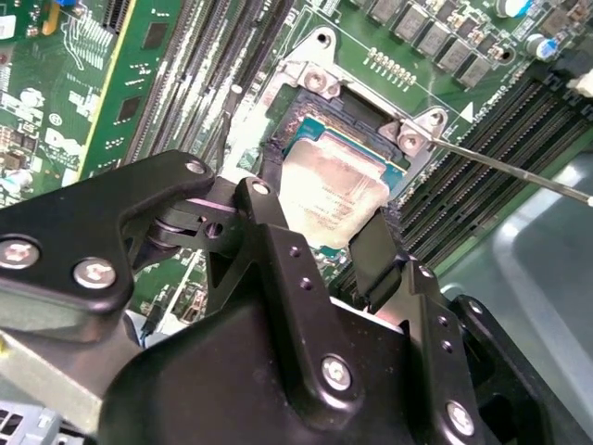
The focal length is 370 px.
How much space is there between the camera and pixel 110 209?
0.076 m

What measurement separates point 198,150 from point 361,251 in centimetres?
8.3

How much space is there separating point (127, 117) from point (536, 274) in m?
0.178

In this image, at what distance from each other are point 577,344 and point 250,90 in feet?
0.499

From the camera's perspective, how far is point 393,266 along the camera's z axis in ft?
0.416

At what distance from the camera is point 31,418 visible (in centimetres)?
21.4

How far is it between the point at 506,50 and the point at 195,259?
0.559ft

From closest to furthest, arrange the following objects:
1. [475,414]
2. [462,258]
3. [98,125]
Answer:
[475,414], [98,125], [462,258]

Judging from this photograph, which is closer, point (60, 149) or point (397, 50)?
point (397, 50)

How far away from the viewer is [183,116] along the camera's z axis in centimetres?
15.3

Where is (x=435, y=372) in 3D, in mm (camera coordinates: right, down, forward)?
(29, 31, 75)

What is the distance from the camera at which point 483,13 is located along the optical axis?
0.129m

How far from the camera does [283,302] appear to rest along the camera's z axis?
71mm

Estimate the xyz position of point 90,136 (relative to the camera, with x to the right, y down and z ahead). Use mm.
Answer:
(-72, -29, 128)

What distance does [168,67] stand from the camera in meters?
0.141

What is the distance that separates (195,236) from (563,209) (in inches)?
6.10

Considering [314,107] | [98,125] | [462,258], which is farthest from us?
[462,258]

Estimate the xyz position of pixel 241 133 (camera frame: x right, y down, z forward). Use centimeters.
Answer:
(-2.3, -3.7, 15.7)

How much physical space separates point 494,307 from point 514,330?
0.050 ft

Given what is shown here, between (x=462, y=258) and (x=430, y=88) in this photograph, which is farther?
(x=462, y=258)

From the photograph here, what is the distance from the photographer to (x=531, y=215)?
0.170 m

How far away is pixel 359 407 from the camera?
61 mm

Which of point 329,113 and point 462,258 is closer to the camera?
point 329,113
